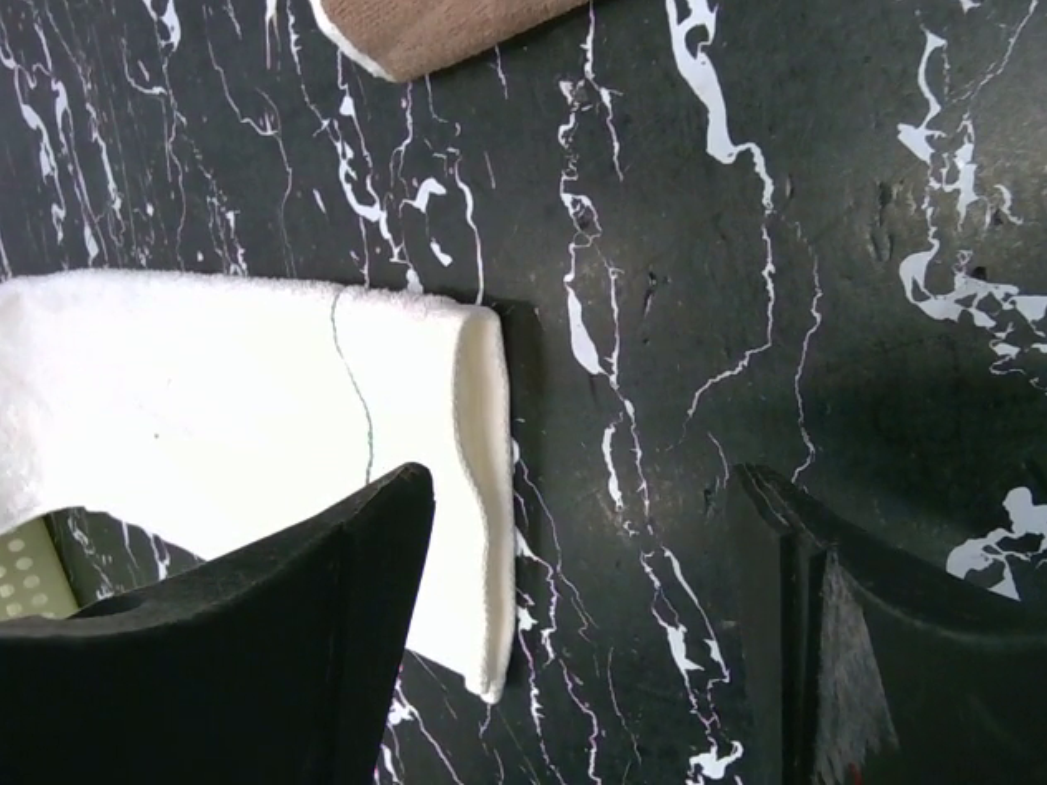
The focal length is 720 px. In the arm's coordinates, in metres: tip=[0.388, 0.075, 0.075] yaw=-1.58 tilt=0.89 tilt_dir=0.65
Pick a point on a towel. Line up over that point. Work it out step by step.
Towel: at (189, 403)
Where the gripper would land: (716, 418)
Offset right in the image ≈ -0.292 m
Offset up in the image ≈ -0.034 m, ignoring height (the point only appears above the landing spot because of the viewpoint)
Image right, in the arm's axes = (cos(yaw), sin(yaw)) = (cos(-1.58), sin(-1.58)) = (-0.009, -1.000)
Image up, in the arm's axes = (-sin(yaw), cos(yaw)) = (1.000, -0.009)
Move = offset right × image right + offset up × image up = -0.292 × (-0.009, -1.000) + (-0.034) × (1.000, -0.009) = (-0.031, 0.292) m
Target = tip + move = (0.388, 0.075) + (-0.031, 0.292) = (0.357, 0.367) m
Distance to move = √((-0.031)² + 0.292²) = 0.294 m
Lined up to begin with (within 0.02 m)? 0.294 ≥ 0.02, so no
